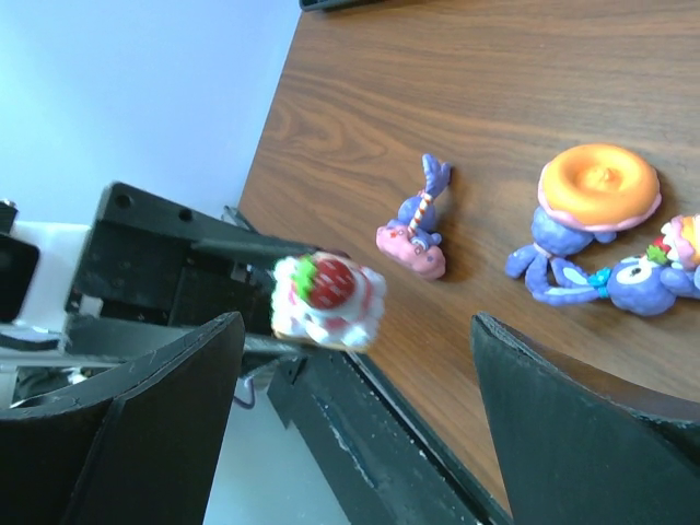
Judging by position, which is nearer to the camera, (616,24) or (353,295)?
(353,295)

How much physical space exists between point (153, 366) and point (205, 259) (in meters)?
0.181

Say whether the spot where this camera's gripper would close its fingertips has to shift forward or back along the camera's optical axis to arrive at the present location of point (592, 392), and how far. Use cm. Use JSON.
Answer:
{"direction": "back", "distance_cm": 7.1}

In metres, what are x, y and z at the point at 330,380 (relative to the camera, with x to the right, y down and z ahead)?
(-0.029, 0.116, 0.450)

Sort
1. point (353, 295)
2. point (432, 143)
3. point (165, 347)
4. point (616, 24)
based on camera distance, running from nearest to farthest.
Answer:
point (165, 347) < point (353, 295) < point (616, 24) < point (432, 143)

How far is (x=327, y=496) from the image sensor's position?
421 mm

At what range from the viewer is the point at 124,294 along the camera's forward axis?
9.13 inches

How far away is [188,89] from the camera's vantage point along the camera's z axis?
0.647 m

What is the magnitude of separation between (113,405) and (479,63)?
37.1 cm

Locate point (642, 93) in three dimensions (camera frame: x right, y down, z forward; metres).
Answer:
(0.169, -0.104, 0.252)

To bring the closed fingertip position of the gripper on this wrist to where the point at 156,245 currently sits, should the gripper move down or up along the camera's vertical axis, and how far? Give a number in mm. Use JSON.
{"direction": "up", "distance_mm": 31}

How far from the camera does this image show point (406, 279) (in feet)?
1.275

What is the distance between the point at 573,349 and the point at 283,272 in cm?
18.4

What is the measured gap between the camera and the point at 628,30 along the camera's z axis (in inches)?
10.40

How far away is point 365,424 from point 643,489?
13.99 inches

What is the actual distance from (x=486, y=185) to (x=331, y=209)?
0.214 meters

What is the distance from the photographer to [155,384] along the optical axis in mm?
87

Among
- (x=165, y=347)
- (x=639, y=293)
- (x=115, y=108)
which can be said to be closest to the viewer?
(x=165, y=347)

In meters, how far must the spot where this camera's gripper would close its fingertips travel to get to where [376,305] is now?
0.043

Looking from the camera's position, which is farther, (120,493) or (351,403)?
(351,403)

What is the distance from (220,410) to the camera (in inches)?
4.97

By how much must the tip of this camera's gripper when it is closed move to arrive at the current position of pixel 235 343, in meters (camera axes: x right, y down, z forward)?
(-0.039, 0.007, -0.007)

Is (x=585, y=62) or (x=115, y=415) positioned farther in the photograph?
(x=585, y=62)

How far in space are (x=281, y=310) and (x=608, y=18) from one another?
278mm

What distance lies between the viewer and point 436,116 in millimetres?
387

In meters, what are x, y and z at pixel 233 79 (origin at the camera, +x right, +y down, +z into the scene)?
(-0.196, -0.297, 0.668)

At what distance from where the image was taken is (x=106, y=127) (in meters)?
0.621
